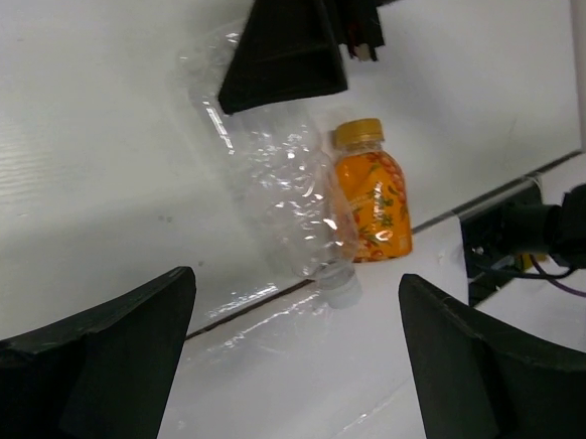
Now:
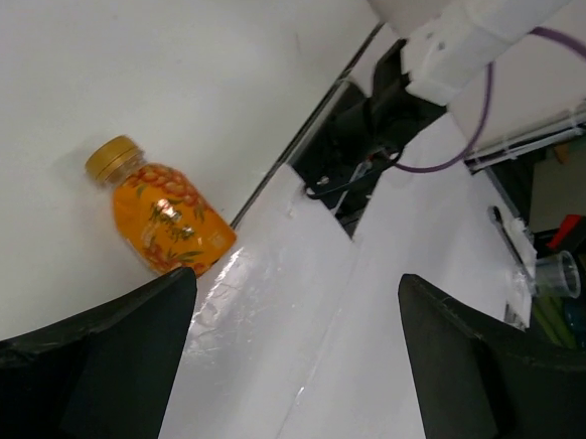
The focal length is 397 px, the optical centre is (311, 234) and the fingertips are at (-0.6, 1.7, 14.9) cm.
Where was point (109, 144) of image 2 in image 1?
[367, 120]
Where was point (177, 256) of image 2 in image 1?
[368, 234]
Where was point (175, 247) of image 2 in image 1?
[371, 226]
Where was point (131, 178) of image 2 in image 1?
[370, 154]
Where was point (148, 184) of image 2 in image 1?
[382, 166]
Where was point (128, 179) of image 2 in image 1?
[367, 154]
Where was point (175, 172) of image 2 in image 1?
[400, 170]
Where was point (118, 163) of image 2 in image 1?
[365, 138]
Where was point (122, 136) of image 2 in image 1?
[377, 120]
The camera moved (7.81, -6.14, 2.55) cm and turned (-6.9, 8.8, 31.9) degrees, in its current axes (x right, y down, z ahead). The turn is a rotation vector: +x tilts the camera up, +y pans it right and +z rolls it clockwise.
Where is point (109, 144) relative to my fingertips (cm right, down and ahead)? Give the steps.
In image 1: (367, 120)
Lens distortion: small
Without the rotation = (367, 120) rotated by (6.9, -8.8, -31.9) degrees = (225, 72)
Shift in x = 225 − 109 = 116 px
Pixels from centre = 225 − 311 = -86 px
Depth = (focal length × move right − pixels from centre × move ahead) ÷ shift = (397 × 7.81 − (-86) × 2.55) ÷ 116 = (3100.57 − (-219.3)) ÷ 116 = 3319.87 ÷ 116 = 28.6 cm
Right of the camera = (x − centre x) × depth ÷ focal length = (109 − 311) × 28.6 ÷ 397 = -14.6 cm
Down from the camera = (y − centre y) × depth ÷ focal length = (144 − 234) × 28.6 ÷ 397 = -6.5 cm
From the fingertips = (right, down, depth) − fingertips = (-14.6, -6.5, 28.6) − (-0.6, 1.7, 14.9) = (-14.0, -8.2, 13.7) cm
Between the fingers? no
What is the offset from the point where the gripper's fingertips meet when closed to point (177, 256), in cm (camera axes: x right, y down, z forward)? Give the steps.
In image 1: (368, 234)
Lens distortion: small
Without the rotation = (368, 234) rotated by (6.9, -8.8, -31.9) degrees = (288, 175)
Shift in x = 288 − 177 = 111 px
Pixels from centre = 288 − 311 = -23 px
Depth = (focal length × move right − pixels from centre × move ahead) ÷ shift = (397 × 7.81 − (-23) × 2.55) ÷ 111 = (3100.57 − (-58.65)) ÷ 111 = 3159.22 ÷ 111 = 28.5 cm
Right of the camera = (x − centre x) × depth ÷ focal length = (177 − 311) × 28.5 ÷ 397 = -9.6 cm
Down from the camera = (y − centre y) × depth ÷ focal length = (256 − 234) × 28.5 ÷ 397 = 1.6 cm
From the fingertips = (right, down, depth) − fingertips = (-9.6, 1.6, 28.5) − (-0.6, 1.7, 14.9) = (-9.0, -0.1, 13.6) cm
Between the fingers? no
